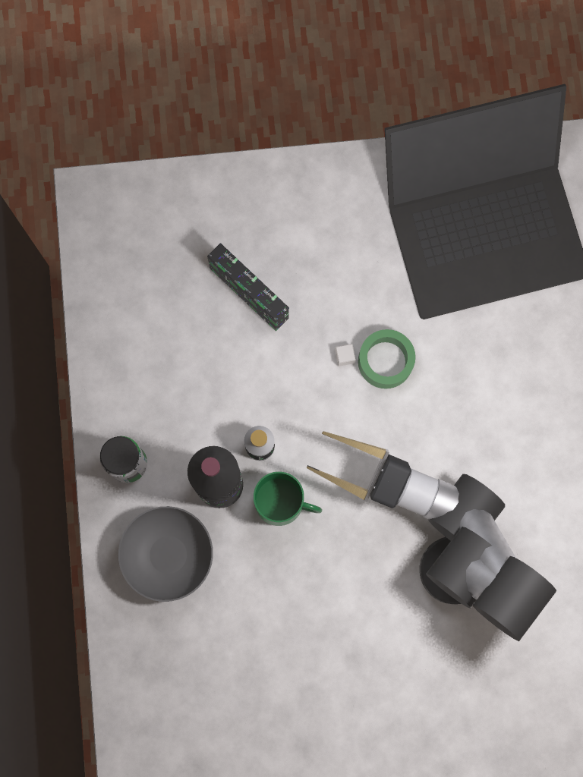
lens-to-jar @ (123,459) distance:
2.23 meters
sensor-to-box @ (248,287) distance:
2.32 meters
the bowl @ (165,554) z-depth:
2.32 meters
